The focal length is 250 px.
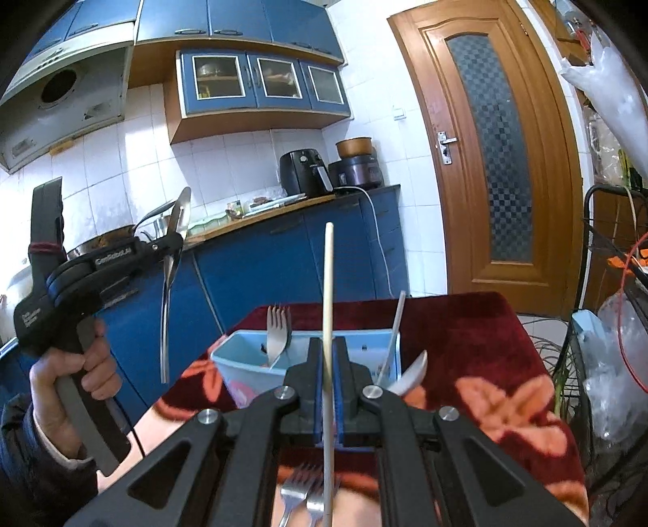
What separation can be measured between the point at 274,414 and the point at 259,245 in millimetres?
833

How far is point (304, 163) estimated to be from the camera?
1168mm

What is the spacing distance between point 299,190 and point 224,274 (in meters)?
0.63

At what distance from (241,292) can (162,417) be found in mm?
569

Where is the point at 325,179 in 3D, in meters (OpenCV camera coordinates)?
(0.003, -0.512, 1.174)

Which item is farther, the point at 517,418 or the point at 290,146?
the point at 290,146

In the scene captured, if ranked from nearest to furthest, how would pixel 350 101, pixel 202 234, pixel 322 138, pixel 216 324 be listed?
pixel 202 234
pixel 216 324
pixel 350 101
pixel 322 138

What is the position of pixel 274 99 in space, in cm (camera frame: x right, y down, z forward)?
(-25.4, -91.9, 99.0)

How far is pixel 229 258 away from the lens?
2.557 feet

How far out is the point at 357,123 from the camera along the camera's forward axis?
1413 mm

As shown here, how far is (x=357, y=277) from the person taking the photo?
4.145 ft

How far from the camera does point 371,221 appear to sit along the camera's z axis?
1.30m

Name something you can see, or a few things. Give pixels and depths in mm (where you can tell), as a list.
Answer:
- metal spoon (169, 280): 212 mm
- wooden chopstick (329, 292)
- blue box (243, 365): 216 mm
- fork (278, 333): 260 mm

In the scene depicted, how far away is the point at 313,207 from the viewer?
1.01m

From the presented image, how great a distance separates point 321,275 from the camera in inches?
42.76

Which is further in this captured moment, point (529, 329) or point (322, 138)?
point (322, 138)

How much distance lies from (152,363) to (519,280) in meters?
1.69

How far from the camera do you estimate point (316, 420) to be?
0.228 feet
